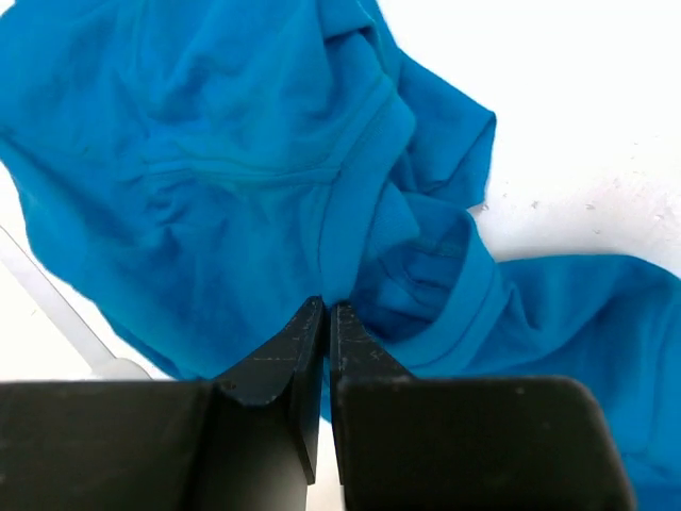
Input: What distance separates the spot at pixel x=300, y=372 from the camera?
Output: 8.3 cm.
Input: How far does the spot at pixel x=657, y=143 lie from the point of view of this shot?
Output: 15.6 cm.
Input: Checking: how far is the spot at pixel x=180, y=235 from my camera right now?
Output: 18.1 cm.
Input: need distance the spot at pixel x=203, y=258 to the spot at pixel x=258, y=128
Output: 6.0 cm.
Input: Looking at this photo, what's the depth of the spot at pixel x=258, y=128?
Output: 15.5 cm.
Input: Distance of the spot at pixel x=238, y=225 from camera < 10 cm? (Y/N)
Output: N.
Input: Depth to the spot at pixel x=89, y=230, please.
Output: 17.1 cm.
